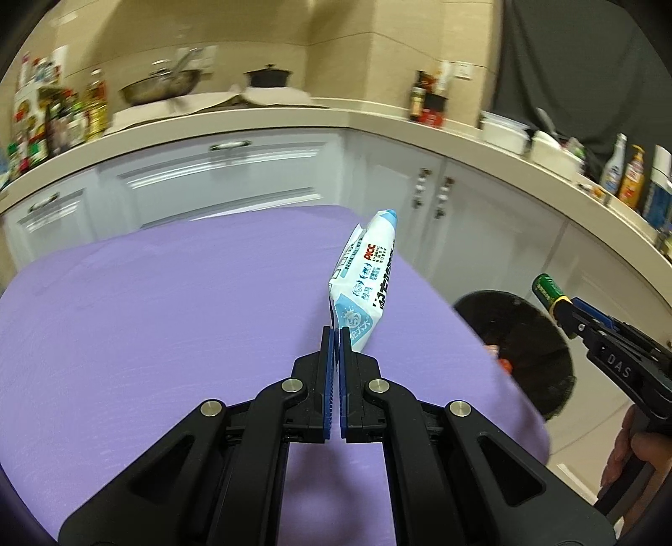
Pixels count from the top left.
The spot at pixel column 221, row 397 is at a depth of 17.6 centimetres.
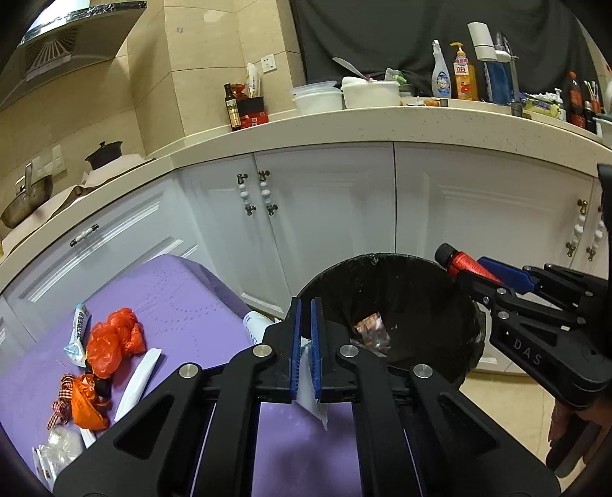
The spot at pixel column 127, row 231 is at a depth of 61.6 centimetres.
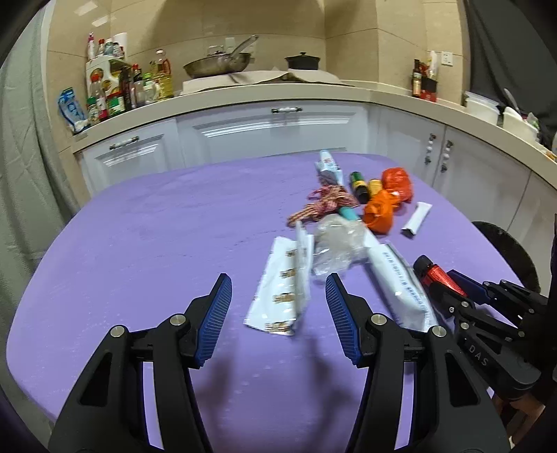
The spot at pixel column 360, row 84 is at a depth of 92.0 centimetres.
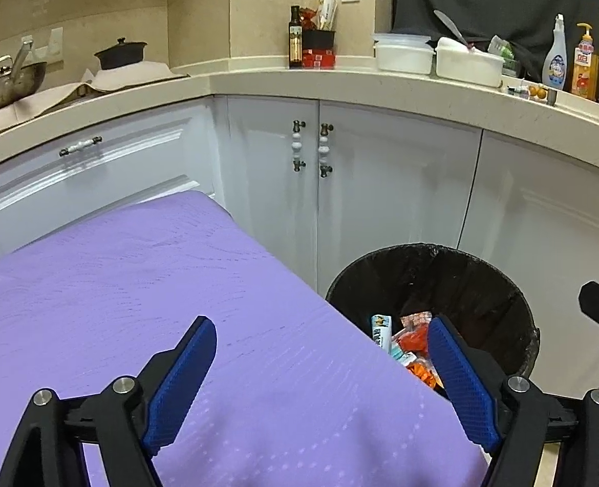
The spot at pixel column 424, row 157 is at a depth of 51.4 centimetres.
